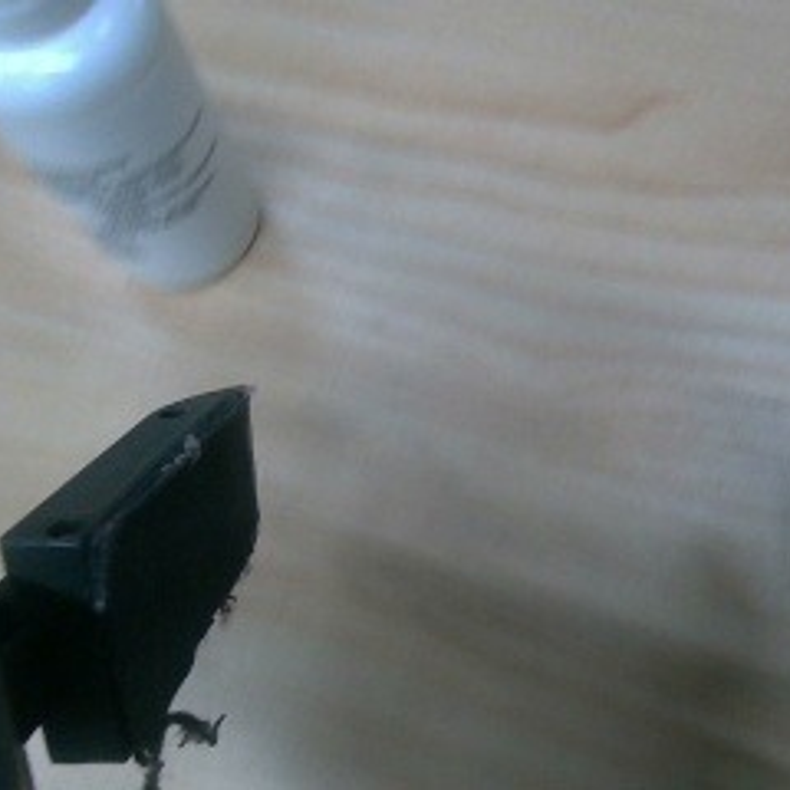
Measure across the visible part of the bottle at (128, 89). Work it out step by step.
Physical span ~ 3.0 cm
Opposite edges: (38, 176), (179, 42)
Span in pixels = sqrt((179 - 38)**2 + (176 - 42)**2) = 195 px
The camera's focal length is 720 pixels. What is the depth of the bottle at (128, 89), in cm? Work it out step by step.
Depth = focal length * physical span / span in pixels = 720 * 3.0 / 195 = 11.1 cm
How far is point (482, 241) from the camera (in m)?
0.143
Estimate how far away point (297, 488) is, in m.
0.125
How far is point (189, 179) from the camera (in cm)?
11.9
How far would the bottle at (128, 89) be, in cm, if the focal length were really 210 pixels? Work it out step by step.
Depth = focal length * physical span / span in pixels = 210 * 3.0 / 195 = 3.2 cm
